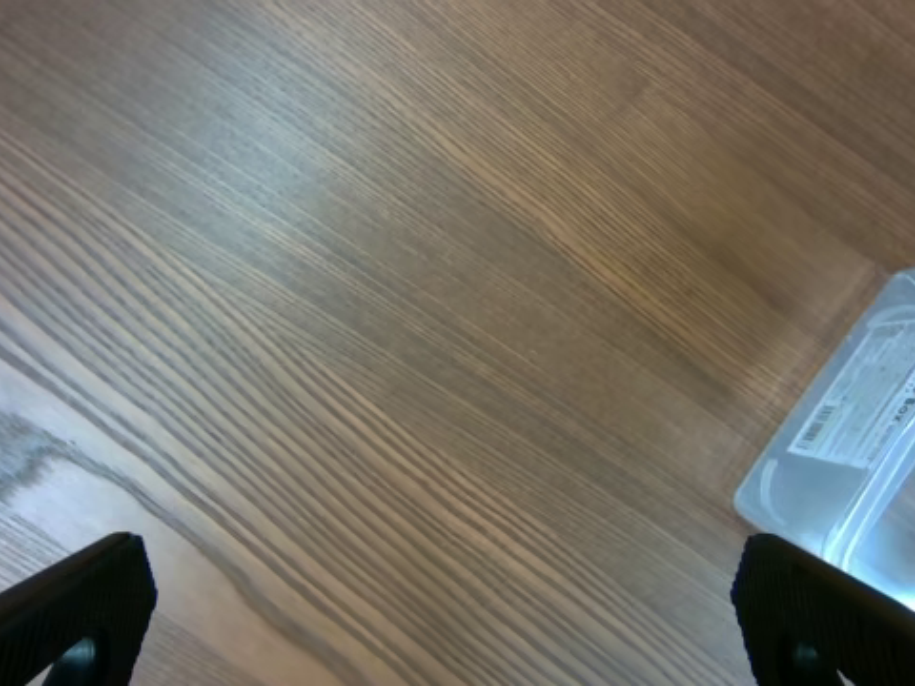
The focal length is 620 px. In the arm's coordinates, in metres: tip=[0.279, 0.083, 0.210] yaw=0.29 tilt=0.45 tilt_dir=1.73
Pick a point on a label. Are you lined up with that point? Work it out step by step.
Label: pixel (898, 361)
Spot straight below the gripper: (416, 408)
Offset right in the image ≈ 0.213 m
Offset up in the image ≈ 0.028 m
Image right, in the arm's axes = (cos(yaw), sin(yaw)) = (cos(0.29), sin(0.29)) = (0.958, 0.286)
Image up, in the arm's axes = (-sin(yaw), cos(yaw)) = (-0.286, 0.958)
Move = offset right * image right + offset up * image up = 0.213 * (0.958, 0.286) + 0.028 * (-0.286, 0.958) = (0.196, 0.088) m
New position = tip + move = (0.279, 0.083) + (0.196, 0.088) = (0.475, 0.171) m
Distance to move = sqrt(0.196^2 + 0.088^2) = 0.215 m
Lined up (within 0.02 m)? 0.215 >= 0.02, so no
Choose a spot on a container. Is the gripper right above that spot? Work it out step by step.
Container: pixel (856, 486)
Spot straight below the gripper: (416, 408)
Offset right in the image ≈ 0.172 m
Offset up in the image ≈ -0.021 m
Image right, in the arm's axes = (cos(yaw), sin(yaw)) = (cos(0.29), sin(0.29)) = (0.958, 0.286)
Image up, in the arm's axes = (-sin(yaw), cos(yaw)) = (-0.286, 0.958)
Move = offset right * image right + offset up * image up = 0.172 * (0.958, 0.286) + (-0.021) * (-0.286, 0.958) = (0.171, 0.029) m
New position = tip + move = (0.279, 0.083) + (0.171, 0.029) = (0.450, 0.112) m
Distance to move = sqrt(0.171^2 + 0.029^2) = 0.173 m
Lined up (within 0.02 m)? 0.173 >= 0.02, so no
